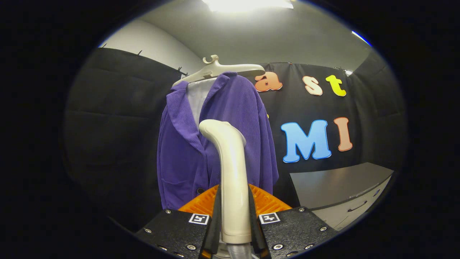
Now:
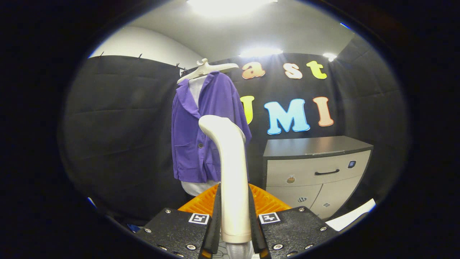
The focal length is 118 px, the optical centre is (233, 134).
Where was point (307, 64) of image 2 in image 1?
[327, 79]
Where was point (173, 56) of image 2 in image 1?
[176, 58]
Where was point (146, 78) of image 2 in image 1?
[141, 79]
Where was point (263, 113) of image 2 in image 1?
[279, 136]
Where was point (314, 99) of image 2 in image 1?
[335, 120]
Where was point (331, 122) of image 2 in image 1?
[350, 146]
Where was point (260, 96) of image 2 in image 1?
[276, 114]
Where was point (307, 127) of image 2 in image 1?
[329, 153]
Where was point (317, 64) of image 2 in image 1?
[336, 79]
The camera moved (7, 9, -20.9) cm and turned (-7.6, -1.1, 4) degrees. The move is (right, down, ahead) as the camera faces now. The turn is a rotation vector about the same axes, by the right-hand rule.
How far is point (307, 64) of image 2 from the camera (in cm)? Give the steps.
Match in image 1: (327, 79)
Lens distortion: too large to triangulate
Estimated depth ~ 80.1 cm
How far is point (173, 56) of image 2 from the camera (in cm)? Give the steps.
Match in image 1: (176, 58)
Lens distortion: too large to triangulate
Estimated depth ~ 160.8 cm
